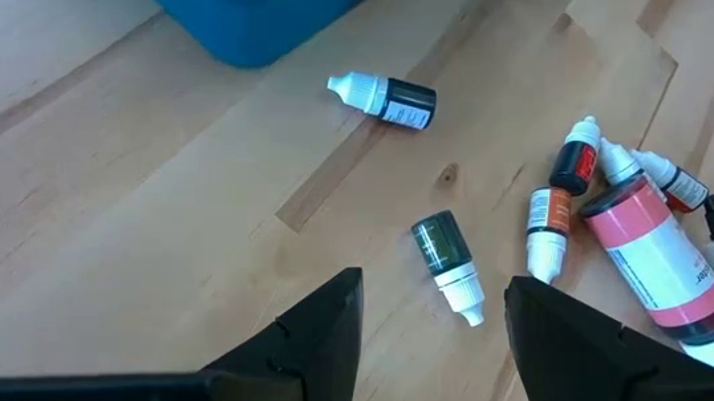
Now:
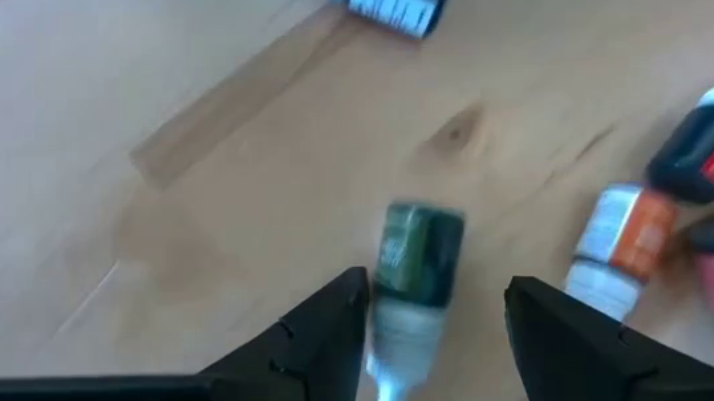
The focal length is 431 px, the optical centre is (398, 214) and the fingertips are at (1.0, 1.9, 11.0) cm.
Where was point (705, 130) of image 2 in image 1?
[571, 154]
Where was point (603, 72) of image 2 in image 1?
[513, 135]
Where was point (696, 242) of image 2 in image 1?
[584, 214]
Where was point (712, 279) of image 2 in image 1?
[596, 228]
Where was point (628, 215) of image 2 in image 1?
[548, 202]
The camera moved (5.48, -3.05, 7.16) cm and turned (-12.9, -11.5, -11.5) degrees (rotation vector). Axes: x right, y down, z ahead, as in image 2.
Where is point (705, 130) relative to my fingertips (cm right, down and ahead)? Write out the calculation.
Same point in image 1: (571, 154)
Lens distortion: small
Without the rotation = (571, 154) rotated by (12.9, 11.5, 11.5) degrees = (716, 90)
Parallax in y = 90 - 130 = -40 px
Pixels from centre = 90 - 214 = -124 px
Depth = (focal length * move down - pixels from centre * move ahead) / parallax = (431 * (-3.05) - (-124) * 7.16) / (-40) = (-1314.55 - (-887.84)) / (-40) = -426.71 / (-40) = 10.7 cm
Right of the camera = (x - centre x) * depth / focal length = (705 - 398) * 10.7 / 431 = 7.6 cm
Down from the camera = (y - centre y) * depth / focal length = (130 - 214) * 10.7 / 431 = -2.1 cm
Offset = (right, down, depth) - fingertips = (7.6, -2.1, 10.7) - (1.0, 1.9, 11.0) = (6.6, -4.0, -0.3) cm
Between the fingers? no
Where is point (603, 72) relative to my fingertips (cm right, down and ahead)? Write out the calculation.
Same point in image 1: (513, 135)
Lens distortion: small
Without the rotation = (513, 135) rotated by (12.9, 11.5, 11.5) degrees = (651, 56)
Parallax in x = 651 - 603 = 48 px
Pixels from centre = 651 - 398 = 253 px
Depth = (focal length * move right - pixels from centre * move ahead) / parallax = (431 * 5.48 - 253 * 7.16) / 48 = (2361.88 - 1811.48) / 48 = 550.4 / 48 = 11.5 cm
Right of the camera = (x - centre x) * depth / focal length = (603 - 398) * 11.5 / 431 = 5.5 cm
Down from the camera = (y - centre y) * depth / focal length = (72 - 214) * 11.5 / 431 = -3.8 cm
Offset = (right, down, depth) - fingertips = (5.5, -3.8, 11.5) - (1.0, 1.9, 11.0) = (4.5, -5.7, 0.5) cm
Between the fingers? no
